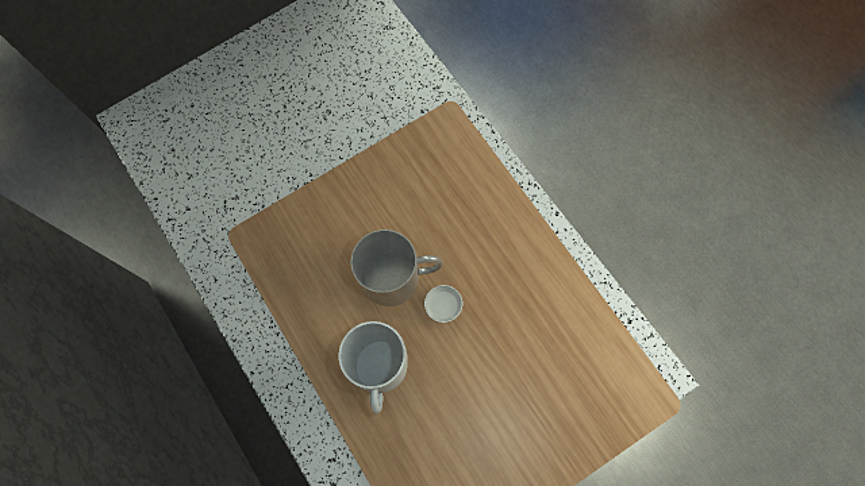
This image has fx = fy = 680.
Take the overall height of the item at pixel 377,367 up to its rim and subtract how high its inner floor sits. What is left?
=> 0.103 metres
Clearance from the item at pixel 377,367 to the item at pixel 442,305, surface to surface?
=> 0.059 metres
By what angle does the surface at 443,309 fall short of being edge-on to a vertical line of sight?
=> 89 degrees
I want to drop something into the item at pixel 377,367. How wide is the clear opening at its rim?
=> 0.081 metres
